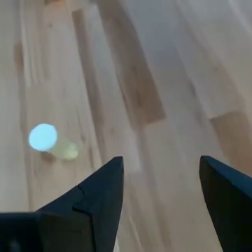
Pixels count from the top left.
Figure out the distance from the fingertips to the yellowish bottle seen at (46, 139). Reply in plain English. 5.8 inches.
